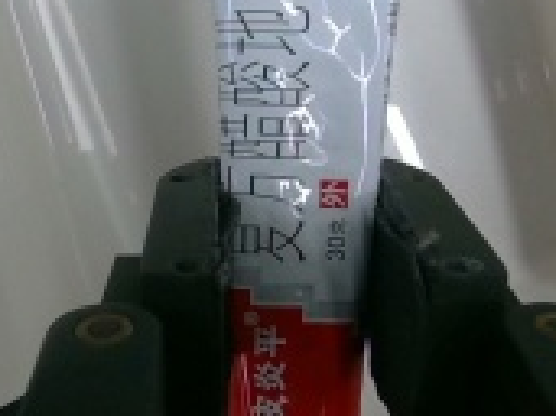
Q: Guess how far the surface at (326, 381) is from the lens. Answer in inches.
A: 3.8 in
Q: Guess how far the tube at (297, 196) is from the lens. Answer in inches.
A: 3.5 in
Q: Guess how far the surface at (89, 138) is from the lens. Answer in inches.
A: 8.2 in
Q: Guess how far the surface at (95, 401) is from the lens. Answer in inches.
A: 2.4 in
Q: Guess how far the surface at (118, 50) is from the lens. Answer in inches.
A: 8.1 in
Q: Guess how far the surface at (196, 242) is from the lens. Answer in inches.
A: 3.2 in
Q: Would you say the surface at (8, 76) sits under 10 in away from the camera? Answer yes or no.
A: Yes
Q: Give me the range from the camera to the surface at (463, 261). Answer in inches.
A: 3.1 in
